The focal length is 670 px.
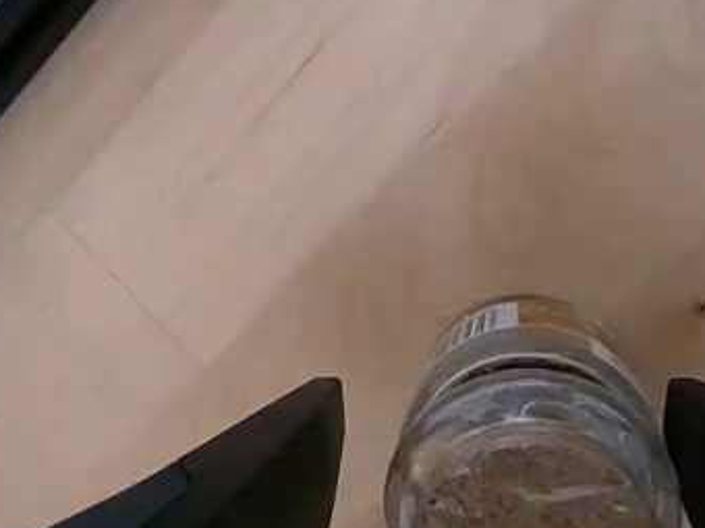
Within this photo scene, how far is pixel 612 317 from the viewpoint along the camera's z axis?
0.120 metres

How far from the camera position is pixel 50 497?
0.511 feet

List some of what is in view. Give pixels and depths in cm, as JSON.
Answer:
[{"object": "small jar", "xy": [533, 479], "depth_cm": 7.7}]

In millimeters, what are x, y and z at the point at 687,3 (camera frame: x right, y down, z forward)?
(57, -44, 109)

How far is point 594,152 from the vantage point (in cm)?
11.6

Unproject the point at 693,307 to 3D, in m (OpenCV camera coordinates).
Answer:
(0.063, 0.008, 0.117)

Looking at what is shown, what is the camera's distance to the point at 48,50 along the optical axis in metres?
0.135

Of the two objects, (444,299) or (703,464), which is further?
(444,299)

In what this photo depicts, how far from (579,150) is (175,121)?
7.5 centimetres

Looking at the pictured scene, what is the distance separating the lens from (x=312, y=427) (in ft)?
0.286

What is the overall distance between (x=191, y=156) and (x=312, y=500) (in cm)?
7.3

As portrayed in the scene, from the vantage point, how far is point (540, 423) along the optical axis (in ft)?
0.257

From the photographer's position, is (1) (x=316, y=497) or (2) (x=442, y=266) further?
(2) (x=442, y=266)

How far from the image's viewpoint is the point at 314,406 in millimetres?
93

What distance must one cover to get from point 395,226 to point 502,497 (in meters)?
0.061

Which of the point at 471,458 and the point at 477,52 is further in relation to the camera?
the point at 477,52

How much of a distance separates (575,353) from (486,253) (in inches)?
1.29

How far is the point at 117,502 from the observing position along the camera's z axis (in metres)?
0.068
